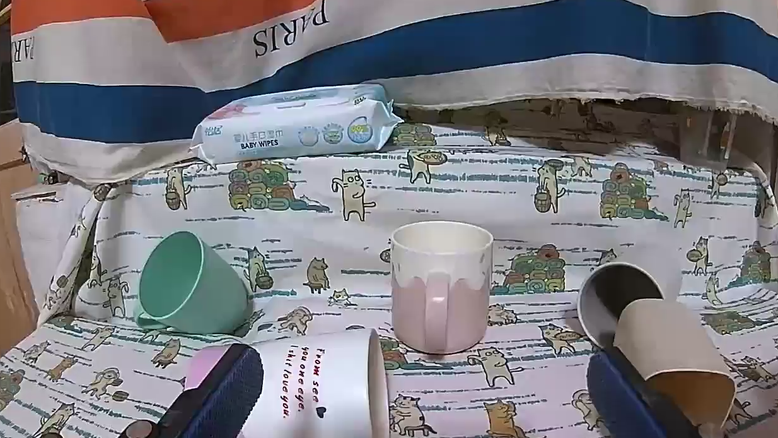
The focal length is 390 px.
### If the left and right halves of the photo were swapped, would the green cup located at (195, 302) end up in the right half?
Yes.

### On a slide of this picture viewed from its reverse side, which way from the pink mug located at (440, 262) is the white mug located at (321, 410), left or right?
Right.

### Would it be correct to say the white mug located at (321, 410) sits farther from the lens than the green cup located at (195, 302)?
No.

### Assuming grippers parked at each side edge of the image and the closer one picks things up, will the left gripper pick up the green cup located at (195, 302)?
Yes.

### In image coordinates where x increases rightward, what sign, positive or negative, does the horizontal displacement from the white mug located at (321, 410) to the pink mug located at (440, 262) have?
Positive.

